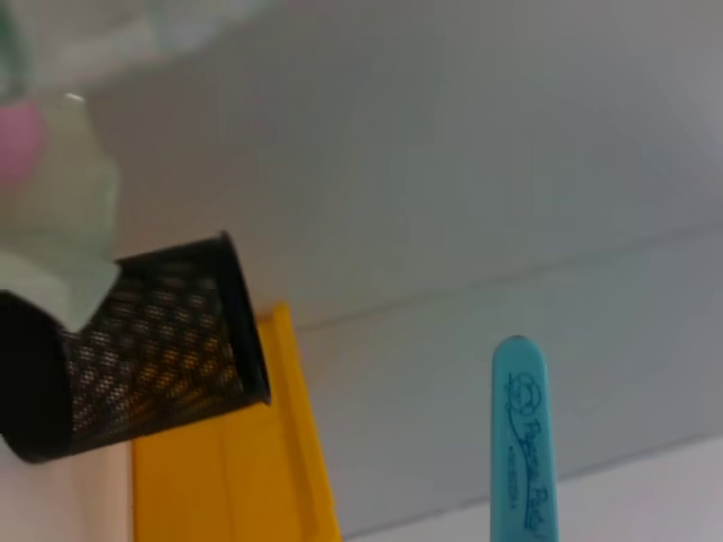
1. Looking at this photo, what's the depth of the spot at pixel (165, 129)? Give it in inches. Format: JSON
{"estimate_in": 15.7}
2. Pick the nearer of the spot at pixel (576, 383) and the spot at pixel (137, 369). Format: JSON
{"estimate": "spot at pixel (137, 369)"}
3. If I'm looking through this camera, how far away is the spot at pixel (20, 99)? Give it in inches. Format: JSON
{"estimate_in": 9.2}
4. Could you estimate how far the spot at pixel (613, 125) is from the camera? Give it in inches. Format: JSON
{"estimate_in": 18.7}
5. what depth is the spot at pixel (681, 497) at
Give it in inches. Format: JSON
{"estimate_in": 32.5}
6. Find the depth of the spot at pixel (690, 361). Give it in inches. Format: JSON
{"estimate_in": 28.3}
